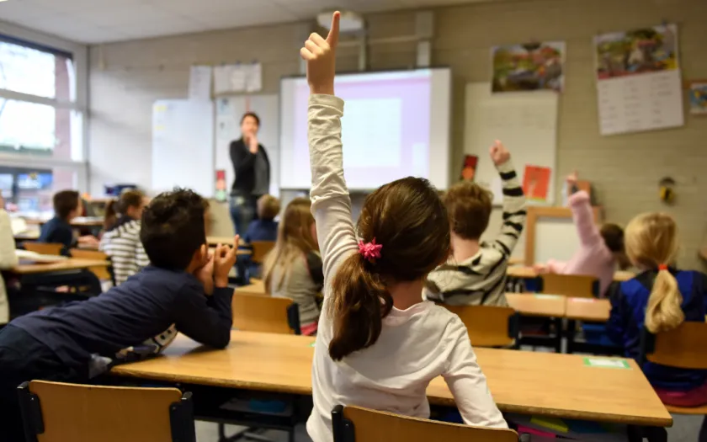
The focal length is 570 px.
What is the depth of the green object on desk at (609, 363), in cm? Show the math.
Opposite edges: (583, 361), (628, 364)
Actual span ≈ 12.7 cm
Apparent span = √((628 - 583)² + (364 - 361)²) = 45 px
Depth = focal length × actual span / apparent span = 570 × 12.7 / 45 = 160.9 cm
